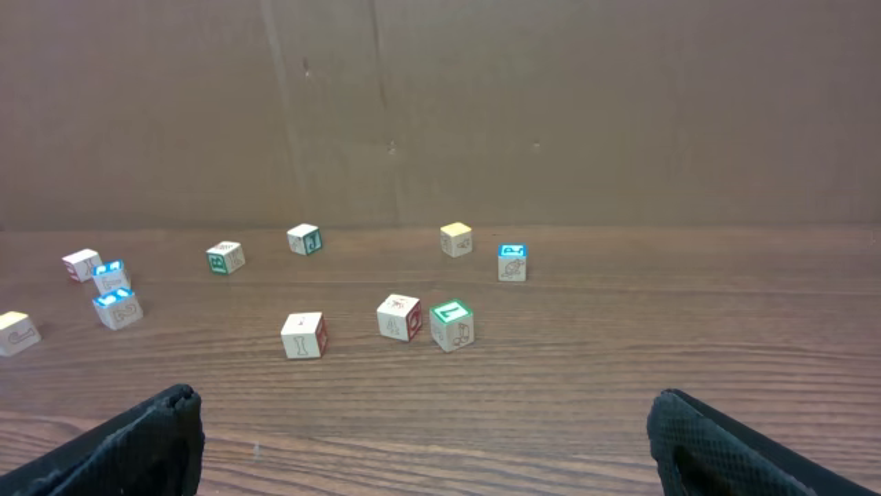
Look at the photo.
Operator: Please find the distance between the whitish printed cube at (304, 331) and the gripper's fingertips.
Robot: around 0.318 meters
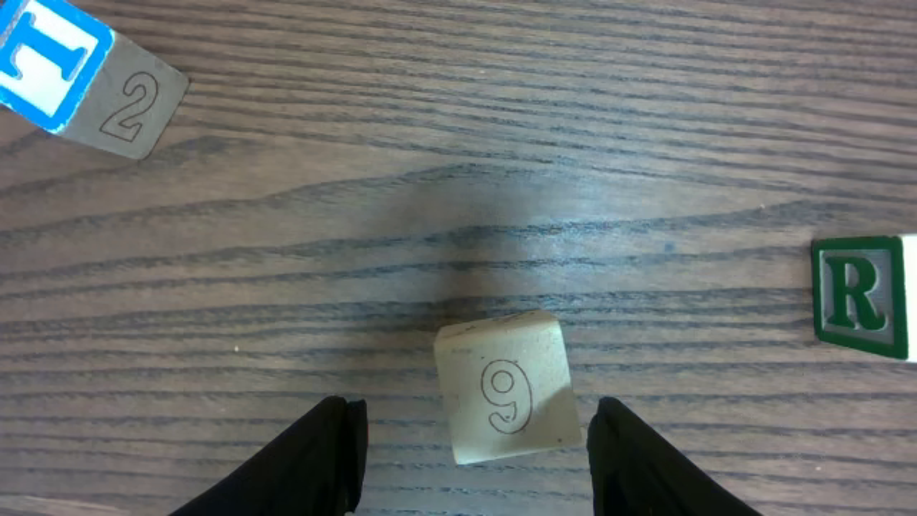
Operator: Please find the distance between the green-R cube at (864, 267) and the gripper's fingertips.
Robot: around 0.110 meters
